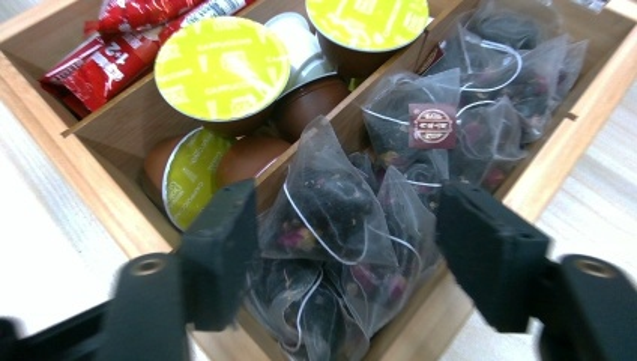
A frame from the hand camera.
90 millimeters: is the surface at 377,241 farther than that from the camera? Yes or no? Yes
Tell me how far into the scene the surface at 397,342 sits, measured from the camera. [mm] No need to be exact. Number only. 94
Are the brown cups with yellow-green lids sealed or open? Sealed
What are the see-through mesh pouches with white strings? They are pyramid-shaped tea bags.
Depth check: which is nearer the camera, the surface at 212,139 or the surface at 379,203? surface at 379,203
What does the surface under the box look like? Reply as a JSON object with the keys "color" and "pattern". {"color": "whitish", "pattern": "wood grain"}
The pyramid tea bag at pixel 331,203 or the surface at 197,182, farther from camera? surface at 197,182
